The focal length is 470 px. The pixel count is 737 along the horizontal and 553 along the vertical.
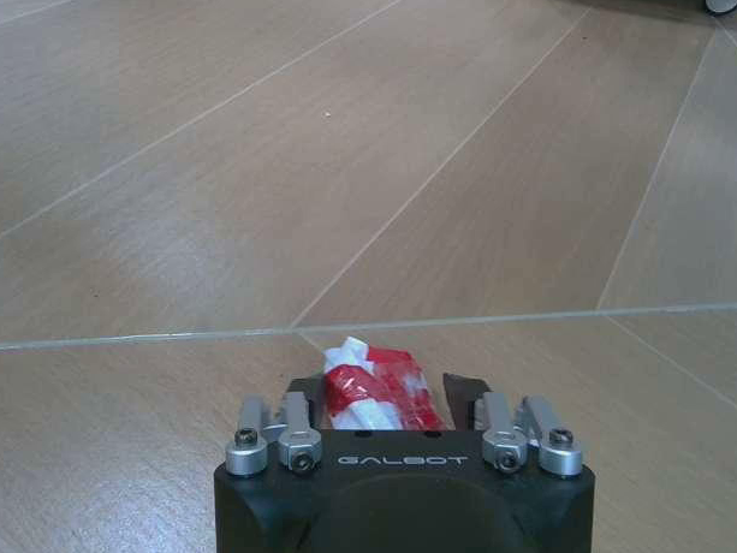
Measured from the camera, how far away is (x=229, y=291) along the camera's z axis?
24.4cm

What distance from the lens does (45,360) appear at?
205mm

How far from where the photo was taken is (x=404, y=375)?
8.00 inches

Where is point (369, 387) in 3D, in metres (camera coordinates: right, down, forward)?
(0.000, 0.046, 0.193)

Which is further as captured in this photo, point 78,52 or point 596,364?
point 78,52

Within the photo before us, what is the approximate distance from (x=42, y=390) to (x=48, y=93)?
189mm

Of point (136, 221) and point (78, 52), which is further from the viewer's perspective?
point (78, 52)

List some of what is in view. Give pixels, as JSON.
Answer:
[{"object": "wrapper", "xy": [374, 393]}]

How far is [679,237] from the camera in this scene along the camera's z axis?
1.188 ft

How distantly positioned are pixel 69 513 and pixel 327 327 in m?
0.13

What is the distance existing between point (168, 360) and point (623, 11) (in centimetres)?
62.9

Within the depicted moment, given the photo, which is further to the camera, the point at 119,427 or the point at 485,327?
the point at 485,327

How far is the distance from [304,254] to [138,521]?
14.9cm

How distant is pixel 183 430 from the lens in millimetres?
204

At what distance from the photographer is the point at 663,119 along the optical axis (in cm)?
45.0

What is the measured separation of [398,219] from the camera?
0.30 metres

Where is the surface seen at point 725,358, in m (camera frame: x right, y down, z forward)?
(0.234, 0.054, 0.308)

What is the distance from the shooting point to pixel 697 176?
413 mm
